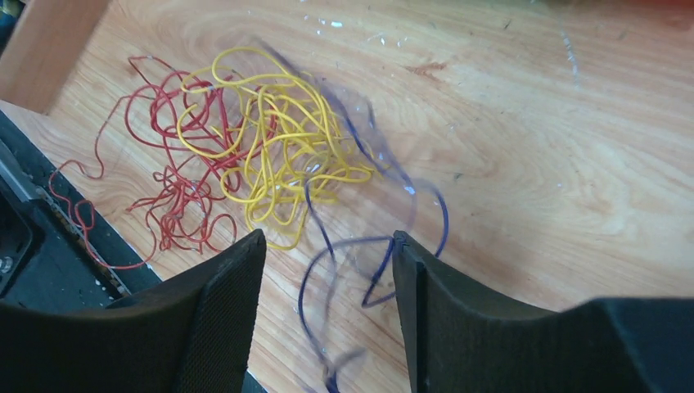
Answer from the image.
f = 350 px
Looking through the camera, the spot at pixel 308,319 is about 0.20 metres away.
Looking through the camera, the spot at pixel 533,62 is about 0.18 metres away.
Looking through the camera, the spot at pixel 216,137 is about 0.25 metres away.
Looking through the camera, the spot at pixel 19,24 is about 0.31 metres away.
